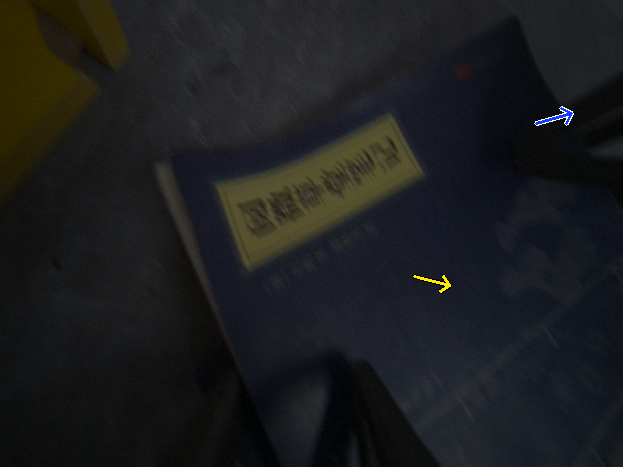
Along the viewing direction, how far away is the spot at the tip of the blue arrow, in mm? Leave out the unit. 106
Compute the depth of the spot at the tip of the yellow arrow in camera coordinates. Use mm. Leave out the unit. 114
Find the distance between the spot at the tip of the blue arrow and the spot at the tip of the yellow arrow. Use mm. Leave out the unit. 75
